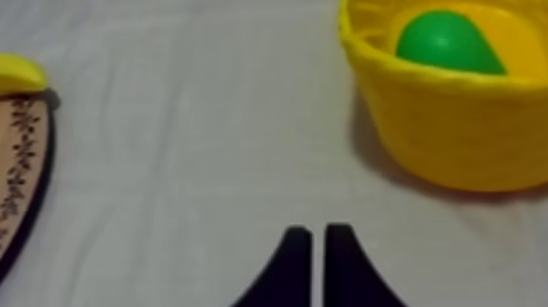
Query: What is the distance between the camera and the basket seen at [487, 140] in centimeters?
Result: 24.9
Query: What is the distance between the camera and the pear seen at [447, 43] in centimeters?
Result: 31.0
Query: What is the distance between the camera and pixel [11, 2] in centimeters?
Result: 51.7
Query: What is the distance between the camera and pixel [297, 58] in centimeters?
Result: 39.2
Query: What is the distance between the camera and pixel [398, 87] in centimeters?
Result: 24.1
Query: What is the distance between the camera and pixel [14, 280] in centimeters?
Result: 30.1
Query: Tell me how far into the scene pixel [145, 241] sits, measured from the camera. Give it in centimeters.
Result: 30.9
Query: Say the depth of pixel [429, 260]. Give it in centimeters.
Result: 27.7
